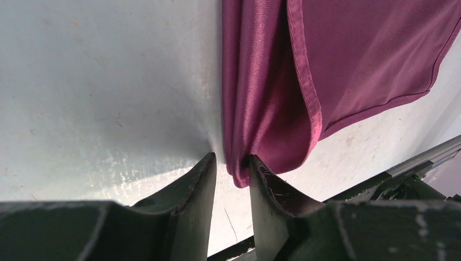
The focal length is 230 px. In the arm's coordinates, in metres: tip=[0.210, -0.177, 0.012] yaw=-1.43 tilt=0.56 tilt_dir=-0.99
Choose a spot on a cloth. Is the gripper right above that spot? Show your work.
Cloth: pixel (330, 61)
Spot straight below the gripper: (226, 155)
Offset right in the picture ≈ 0.079 m
Offset up in the picture ≈ 0.048 m
Picture right, in the arm's axes = (cos(yaw), sin(yaw)) = (cos(-1.43), sin(-1.43)) = (0.140, -0.990)
Picture up, in the arm's axes = (-sin(yaw), cos(yaw)) = (0.990, 0.140)
Move = offset right × picture right + offset up × picture up = 0.079 × (0.140, -0.990) + 0.048 × (0.990, 0.140) = (0.059, -0.071) m
New position = tip + move = (0.210, -0.177) + (0.059, -0.071) = (0.269, -0.248) m
Distance to move = √(0.059² + (-0.071)²) = 0.092 m
Lined up (within 0.02 m)? 0.092 ≥ 0.02, so no
